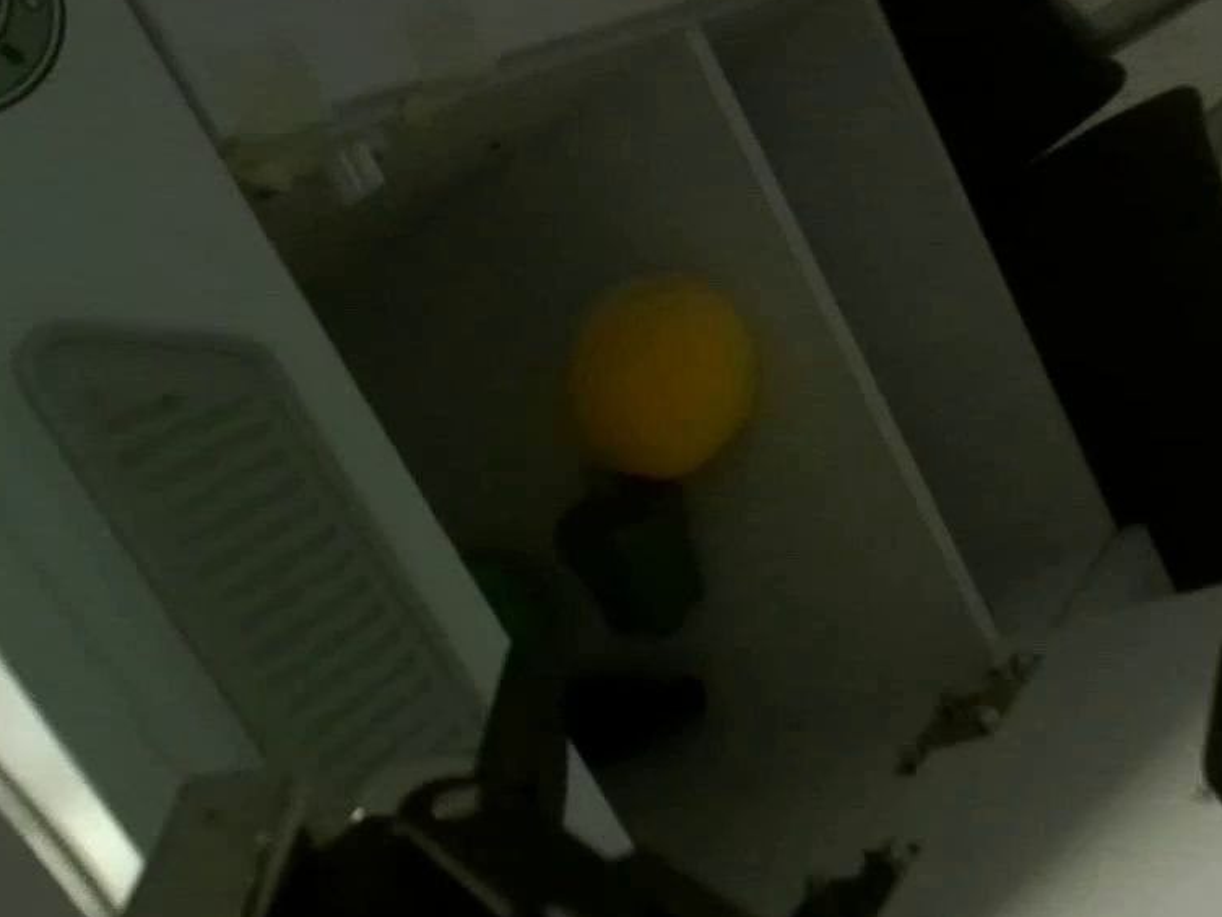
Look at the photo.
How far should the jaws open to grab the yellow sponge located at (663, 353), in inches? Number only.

2.4

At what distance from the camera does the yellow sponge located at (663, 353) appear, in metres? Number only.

0.381

